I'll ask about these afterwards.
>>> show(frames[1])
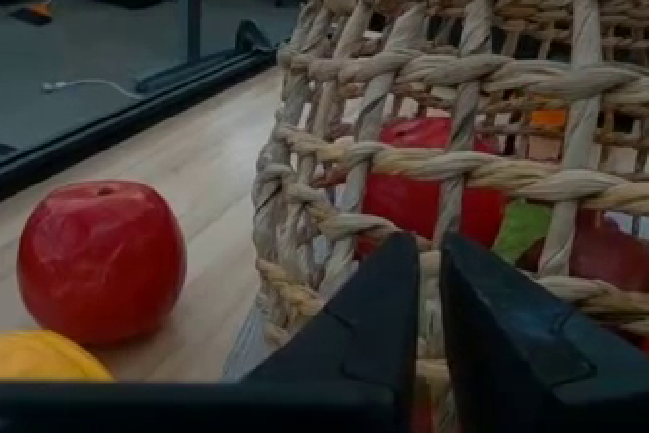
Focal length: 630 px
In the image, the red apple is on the left.
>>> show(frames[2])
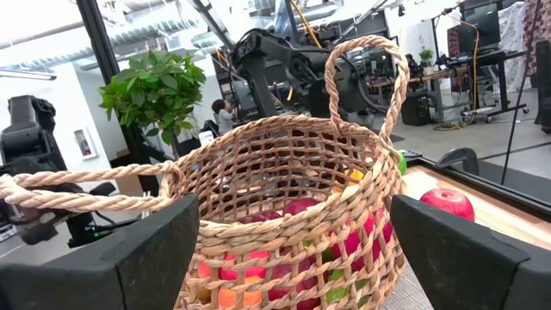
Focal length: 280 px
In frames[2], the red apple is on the right.
